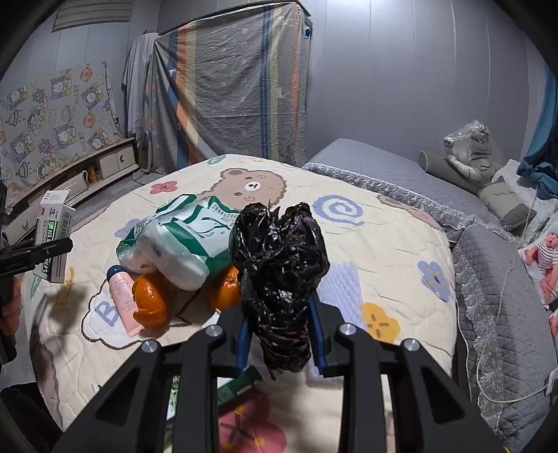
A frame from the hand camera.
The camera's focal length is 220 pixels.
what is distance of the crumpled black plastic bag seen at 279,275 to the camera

0.108 meters

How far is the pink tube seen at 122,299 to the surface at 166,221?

0.119 meters

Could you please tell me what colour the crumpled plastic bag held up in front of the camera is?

The crumpled plastic bag is black.

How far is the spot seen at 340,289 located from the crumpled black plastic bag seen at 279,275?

0.149 meters

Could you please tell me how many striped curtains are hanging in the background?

There is one striped curtain hanging in the background.

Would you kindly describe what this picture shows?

A gripper holds a crumpled plastic bag over a cream cartoon-patterned cover scattered with packets, a tube and orange items, with grey quilted bedding and a striped curtain behind and another gripper holding a small box at the left.

